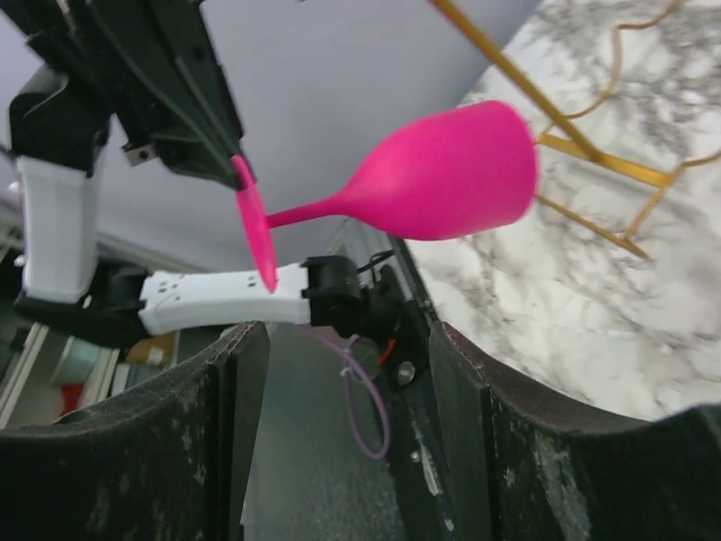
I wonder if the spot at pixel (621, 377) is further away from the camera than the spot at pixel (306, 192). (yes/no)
No
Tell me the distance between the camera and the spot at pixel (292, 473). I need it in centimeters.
70.2
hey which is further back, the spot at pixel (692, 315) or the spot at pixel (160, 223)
spot at pixel (160, 223)
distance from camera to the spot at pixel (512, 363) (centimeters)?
45.0
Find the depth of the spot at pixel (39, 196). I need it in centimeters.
38.5
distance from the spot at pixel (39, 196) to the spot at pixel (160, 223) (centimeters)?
38.9
